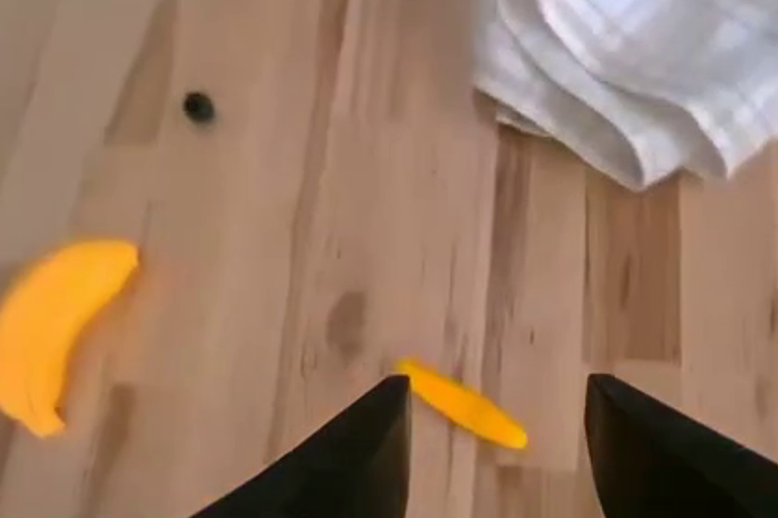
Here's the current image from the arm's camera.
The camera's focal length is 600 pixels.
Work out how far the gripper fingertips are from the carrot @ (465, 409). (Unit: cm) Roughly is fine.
Distance is 15 centimeters.
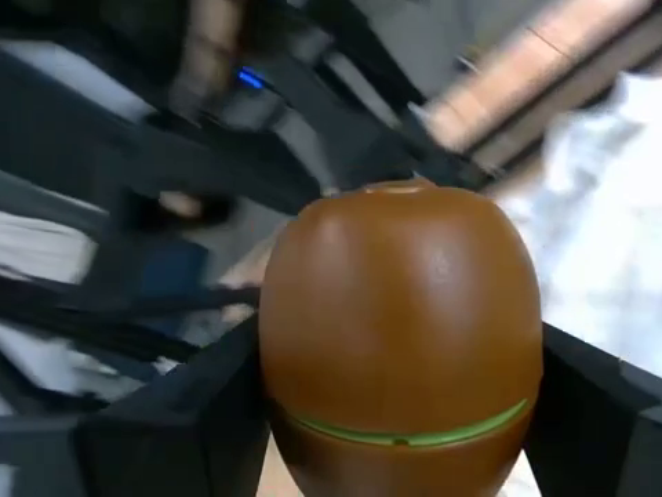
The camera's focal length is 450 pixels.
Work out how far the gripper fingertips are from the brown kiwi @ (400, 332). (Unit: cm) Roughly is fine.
Distance is 5 centimeters.
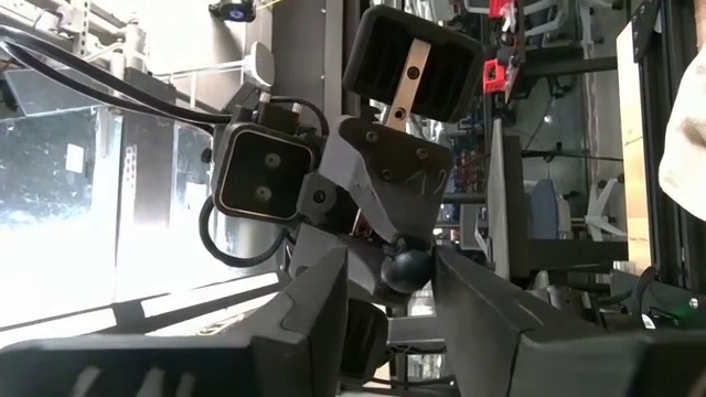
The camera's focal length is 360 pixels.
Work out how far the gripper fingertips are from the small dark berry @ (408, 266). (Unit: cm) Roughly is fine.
Distance is 1 centimeter.
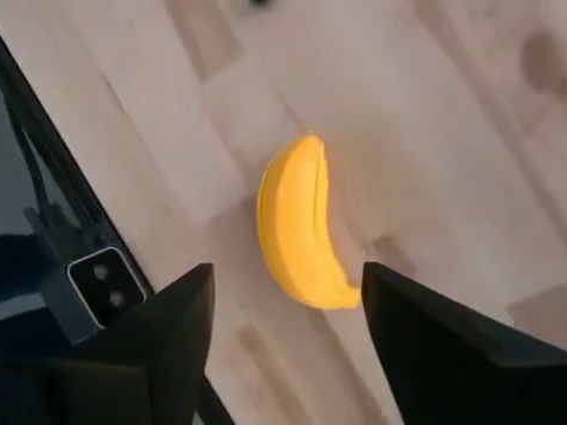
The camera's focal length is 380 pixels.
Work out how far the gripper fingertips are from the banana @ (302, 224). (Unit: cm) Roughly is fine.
Distance is 8 centimeters.
